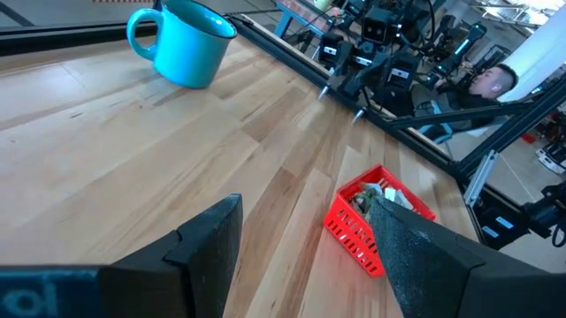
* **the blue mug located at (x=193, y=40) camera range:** 392 mm
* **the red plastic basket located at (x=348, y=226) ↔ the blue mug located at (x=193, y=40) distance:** 321 mm
